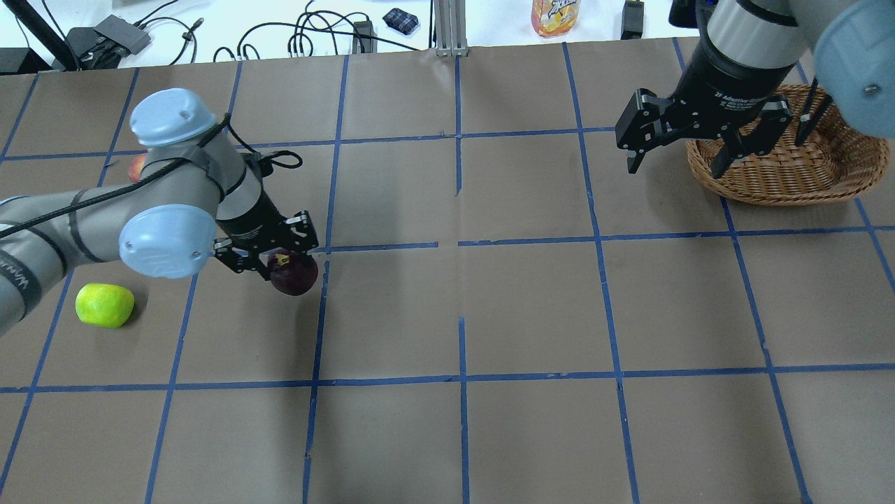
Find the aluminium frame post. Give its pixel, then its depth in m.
(451, 39), 1.027 m
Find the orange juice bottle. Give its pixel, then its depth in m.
(549, 18), 1.149 m
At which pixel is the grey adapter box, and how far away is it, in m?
(133, 38), 1.228 m
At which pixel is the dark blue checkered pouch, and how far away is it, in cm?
(403, 22), 120.6 cm
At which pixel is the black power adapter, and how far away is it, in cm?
(633, 12), 116.1 cm
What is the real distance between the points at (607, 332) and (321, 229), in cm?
53.8
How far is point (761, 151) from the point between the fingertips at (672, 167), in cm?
8.5
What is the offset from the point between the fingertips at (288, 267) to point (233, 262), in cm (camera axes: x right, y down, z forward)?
-5.7, -0.9, -6.9
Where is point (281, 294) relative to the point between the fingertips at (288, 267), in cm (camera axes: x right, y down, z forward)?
-4.1, 5.1, 8.8
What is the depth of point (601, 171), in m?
0.934
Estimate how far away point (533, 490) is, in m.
0.713
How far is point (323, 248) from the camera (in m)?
0.898
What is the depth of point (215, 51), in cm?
120.6
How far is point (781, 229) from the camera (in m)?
0.861
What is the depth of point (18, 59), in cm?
117.6
